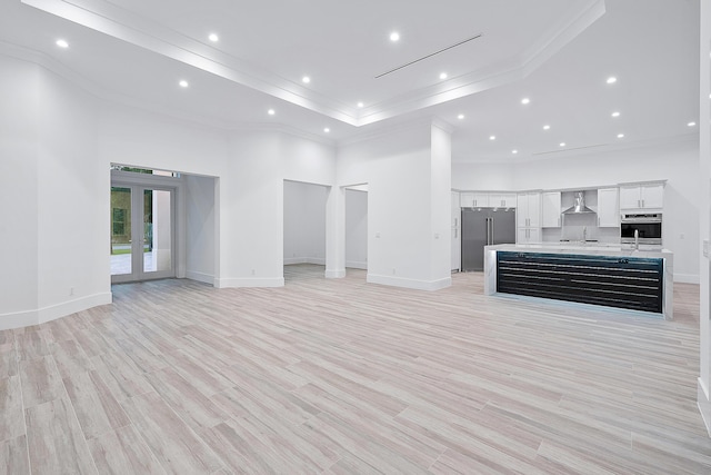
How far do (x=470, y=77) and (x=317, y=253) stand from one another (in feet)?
25.7

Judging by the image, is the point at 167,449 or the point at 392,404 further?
the point at 392,404

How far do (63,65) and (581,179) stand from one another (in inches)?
446

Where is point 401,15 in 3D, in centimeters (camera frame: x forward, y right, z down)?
(392, 56, -268)

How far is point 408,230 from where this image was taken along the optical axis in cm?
692

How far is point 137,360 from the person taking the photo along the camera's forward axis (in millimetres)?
3039

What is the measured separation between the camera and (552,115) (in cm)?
648

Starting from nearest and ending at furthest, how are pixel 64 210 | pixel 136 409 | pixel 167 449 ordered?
pixel 167 449 < pixel 136 409 < pixel 64 210

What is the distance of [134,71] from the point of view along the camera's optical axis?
4703 millimetres

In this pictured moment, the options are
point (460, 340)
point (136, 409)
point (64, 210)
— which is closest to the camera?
point (136, 409)

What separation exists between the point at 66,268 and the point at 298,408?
453 cm

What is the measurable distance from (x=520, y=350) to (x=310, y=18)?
447cm

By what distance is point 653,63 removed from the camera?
452cm

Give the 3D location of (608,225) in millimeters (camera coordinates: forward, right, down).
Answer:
(8523, 6621, -320)

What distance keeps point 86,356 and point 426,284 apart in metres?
5.33

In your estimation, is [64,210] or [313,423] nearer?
[313,423]

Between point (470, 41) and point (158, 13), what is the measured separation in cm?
396

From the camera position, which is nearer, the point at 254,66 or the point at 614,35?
the point at 614,35

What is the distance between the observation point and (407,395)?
2416mm

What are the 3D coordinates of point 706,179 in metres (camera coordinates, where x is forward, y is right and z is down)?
(2.14, 2.31, -0.38)

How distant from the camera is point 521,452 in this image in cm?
179

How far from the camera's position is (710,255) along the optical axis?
6.63 ft

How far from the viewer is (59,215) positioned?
179 inches
